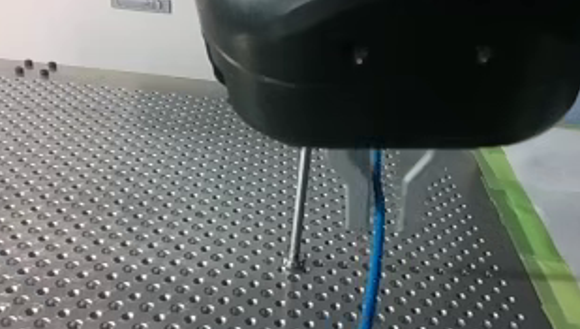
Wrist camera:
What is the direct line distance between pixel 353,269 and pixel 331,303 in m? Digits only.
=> 0.047
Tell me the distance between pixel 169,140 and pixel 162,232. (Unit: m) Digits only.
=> 0.174
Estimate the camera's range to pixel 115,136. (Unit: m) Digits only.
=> 0.620
